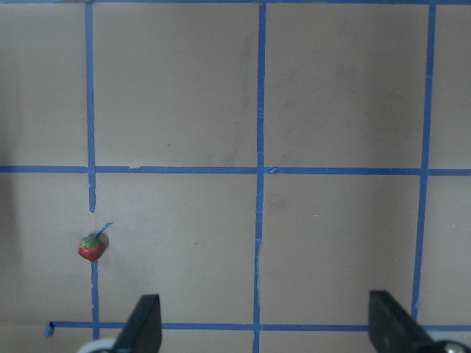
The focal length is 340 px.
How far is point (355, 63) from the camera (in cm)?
48.2
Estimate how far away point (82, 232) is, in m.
0.503
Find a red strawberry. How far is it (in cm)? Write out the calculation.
Position in the image: (92, 246)
Edge pixels: (80, 242), (102, 253)
Apparent size = √((102 − 80)² + (253 − 242)²) = 25 px
Actual size ≈ 3.3 cm
Distance = focal length × actual size / apparent size = 340 × 3.3 / 25 = 44.9 cm
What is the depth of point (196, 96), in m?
0.487
